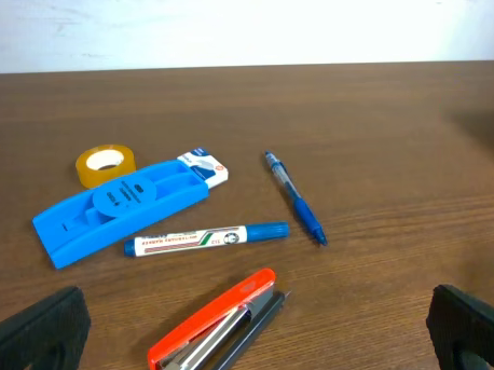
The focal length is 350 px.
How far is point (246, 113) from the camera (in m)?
0.492
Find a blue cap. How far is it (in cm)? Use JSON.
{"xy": [270, 231], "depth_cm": 31.1}
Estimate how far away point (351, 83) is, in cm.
60.8
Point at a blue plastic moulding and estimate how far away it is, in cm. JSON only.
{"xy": [112, 210], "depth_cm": 29.2}
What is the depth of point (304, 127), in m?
0.477
